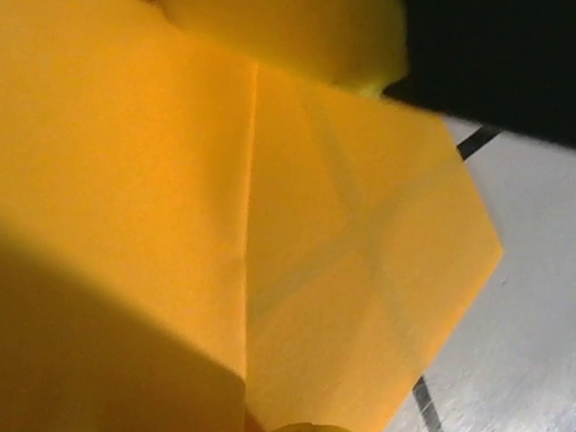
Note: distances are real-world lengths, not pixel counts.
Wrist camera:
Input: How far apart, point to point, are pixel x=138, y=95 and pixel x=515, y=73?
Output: roughly 48 millimeters
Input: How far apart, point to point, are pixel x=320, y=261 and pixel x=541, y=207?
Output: roughly 71 millimeters
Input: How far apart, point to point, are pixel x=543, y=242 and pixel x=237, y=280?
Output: roughly 90 millimeters
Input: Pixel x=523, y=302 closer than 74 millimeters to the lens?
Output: nope
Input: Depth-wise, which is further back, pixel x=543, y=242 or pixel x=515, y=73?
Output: pixel x=543, y=242
